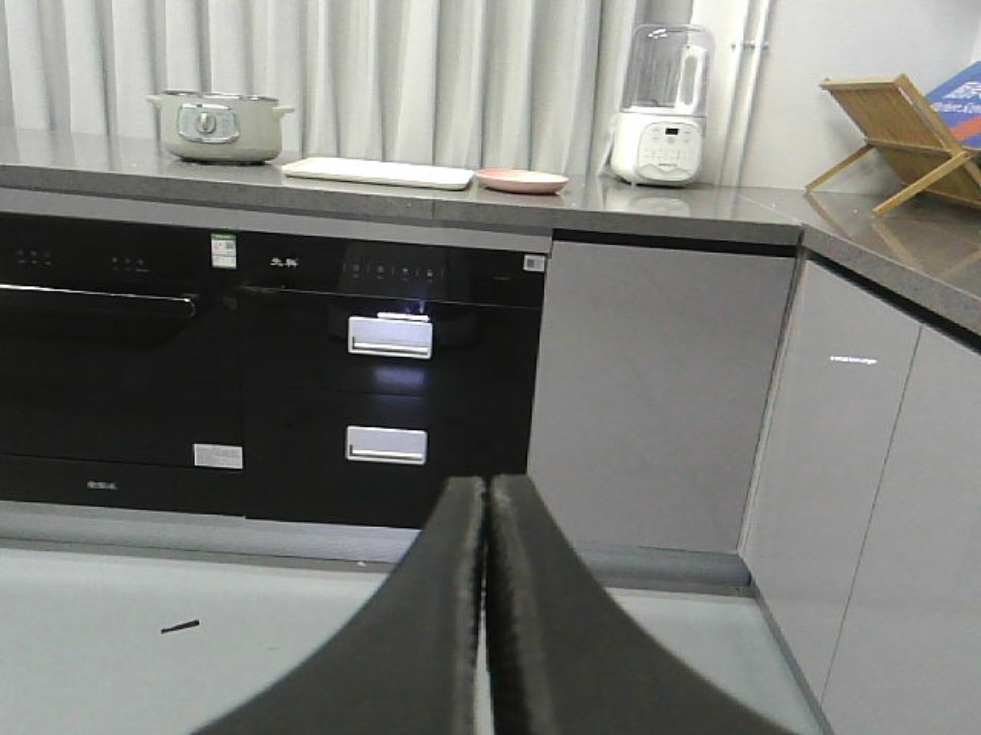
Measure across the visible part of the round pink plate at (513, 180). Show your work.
True span ≈ 18.3 cm
Edges: (475, 178), (564, 185)
Apparent span = sqrt((564 - 475)^2 + (185 - 178)^2) = 89 px
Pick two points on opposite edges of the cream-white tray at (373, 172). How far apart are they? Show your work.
True span ≈ 38.5 cm
Edges: (286, 165), (470, 180)
Apparent span = sqrt((470 - 286)^2 + (180 - 165)^2) = 185 px
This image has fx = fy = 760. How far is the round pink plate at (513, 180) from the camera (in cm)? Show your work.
Depth = focal length * true span / apparent span = 760 * 18.3 / 89 = 156.3 cm
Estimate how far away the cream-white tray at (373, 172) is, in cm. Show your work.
Depth = focal length * true span / apparent span = 760 * 38.5 / 185 = 158.2 cm
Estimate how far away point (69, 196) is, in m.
1.412
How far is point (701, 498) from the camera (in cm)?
161.2
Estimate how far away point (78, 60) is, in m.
1.952
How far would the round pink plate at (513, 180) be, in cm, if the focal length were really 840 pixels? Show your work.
Depth = focal length * true span / apparent span = 840 * 18.3 / 89 = 172.7 cm
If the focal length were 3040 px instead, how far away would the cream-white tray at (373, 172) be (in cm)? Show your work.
Depth = focal length * true span / apparent span = 3040 * 38.5 / 185 = 632.6 cm
